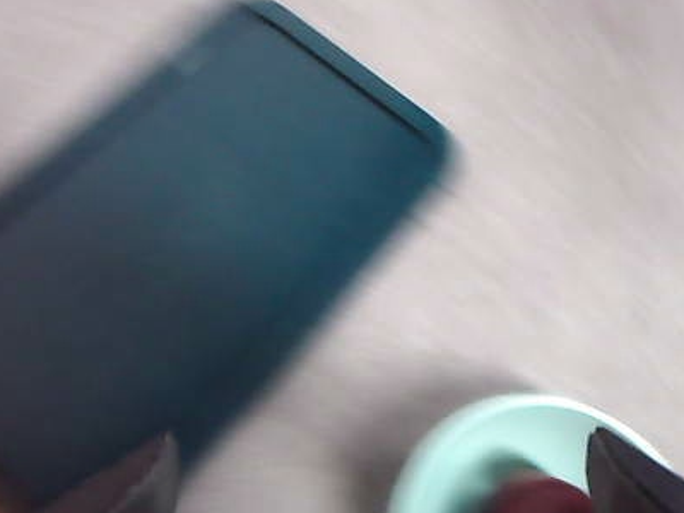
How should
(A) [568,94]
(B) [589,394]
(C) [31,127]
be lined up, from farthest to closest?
(A) [568,94], (C) [31,127], (B) [589,394]

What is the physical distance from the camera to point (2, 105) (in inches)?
15.91

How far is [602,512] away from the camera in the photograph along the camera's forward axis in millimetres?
111

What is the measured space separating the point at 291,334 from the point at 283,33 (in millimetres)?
173

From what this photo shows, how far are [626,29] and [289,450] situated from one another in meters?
0.310

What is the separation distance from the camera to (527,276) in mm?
388

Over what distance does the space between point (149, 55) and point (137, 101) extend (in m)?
0.029

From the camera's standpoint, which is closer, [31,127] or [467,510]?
[467,510]

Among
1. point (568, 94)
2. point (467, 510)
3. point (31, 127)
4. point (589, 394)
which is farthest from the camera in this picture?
point (568, 94)

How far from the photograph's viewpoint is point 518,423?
1.141 feet

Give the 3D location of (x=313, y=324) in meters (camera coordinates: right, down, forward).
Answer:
(-0.013, 0.032, 0.367)

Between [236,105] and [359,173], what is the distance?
7.5 centimetres

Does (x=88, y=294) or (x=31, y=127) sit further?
(x=31, y=127)

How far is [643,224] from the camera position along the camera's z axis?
0.403 m

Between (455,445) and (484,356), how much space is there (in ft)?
0.150

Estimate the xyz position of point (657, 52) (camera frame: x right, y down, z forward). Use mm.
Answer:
(184, -120, 448)

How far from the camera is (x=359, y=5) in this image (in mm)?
445

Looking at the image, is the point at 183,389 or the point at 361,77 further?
the point at 361,77

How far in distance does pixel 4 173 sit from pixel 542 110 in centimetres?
28.1

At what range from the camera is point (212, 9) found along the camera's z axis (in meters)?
0.436

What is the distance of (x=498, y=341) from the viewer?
374 millimetres

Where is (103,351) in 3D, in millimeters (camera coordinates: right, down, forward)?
(-107, 43, 357)

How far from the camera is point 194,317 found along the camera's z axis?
14.40 inches
